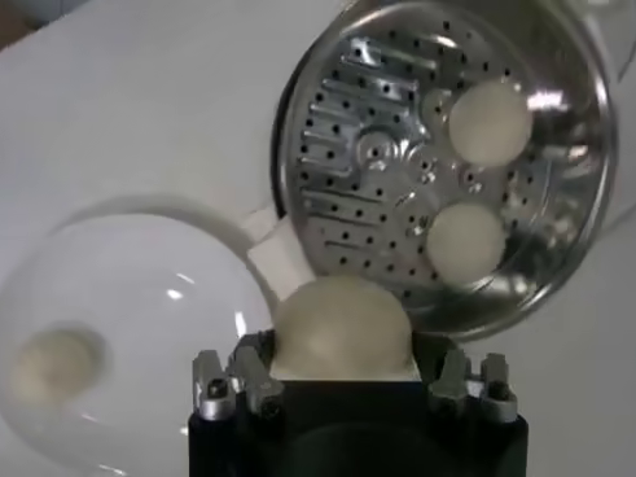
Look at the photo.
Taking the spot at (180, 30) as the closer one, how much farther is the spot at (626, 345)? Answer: 17.9 centimeters
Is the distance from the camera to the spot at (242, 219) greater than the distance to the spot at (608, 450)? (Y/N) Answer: N
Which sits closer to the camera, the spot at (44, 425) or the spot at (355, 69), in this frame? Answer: the spot at (355, 69)
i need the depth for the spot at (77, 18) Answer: 44.9 centimeters
